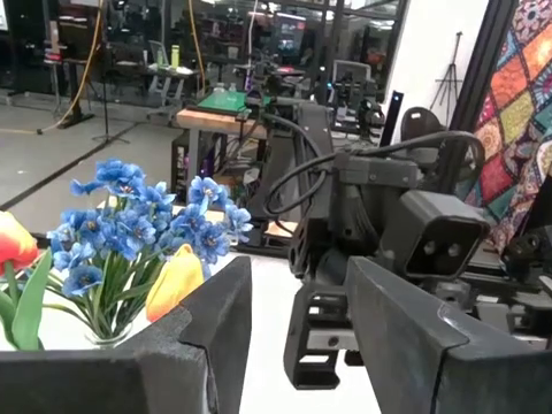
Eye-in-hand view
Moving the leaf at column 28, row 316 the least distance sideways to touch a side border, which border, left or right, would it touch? Left
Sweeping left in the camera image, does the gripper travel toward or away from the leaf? Toward
